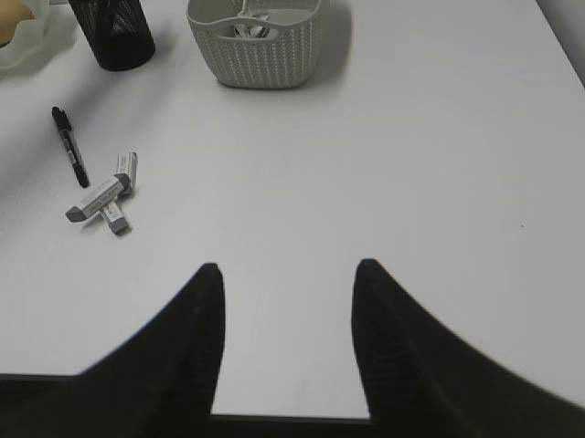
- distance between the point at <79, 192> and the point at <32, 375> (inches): 7.1
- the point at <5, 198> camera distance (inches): 18.0
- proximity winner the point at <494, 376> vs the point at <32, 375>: point at <494, 376>
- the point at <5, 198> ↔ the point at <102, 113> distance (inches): 5.6
